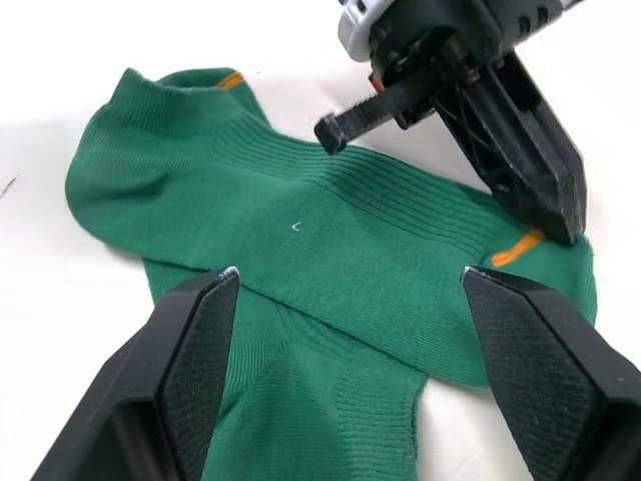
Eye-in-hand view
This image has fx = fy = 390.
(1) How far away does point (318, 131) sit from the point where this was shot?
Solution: Depth: 5.4 in.
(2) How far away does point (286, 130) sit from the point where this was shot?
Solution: Depth: 7.9 in.
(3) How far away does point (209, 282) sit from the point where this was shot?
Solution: Depth: 3.4 in.
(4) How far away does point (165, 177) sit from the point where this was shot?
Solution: Depth: 6.9 in.
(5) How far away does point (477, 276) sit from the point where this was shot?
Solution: Depth: 3.8 in.
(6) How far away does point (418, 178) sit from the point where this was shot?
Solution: Depth: 6.6 in.
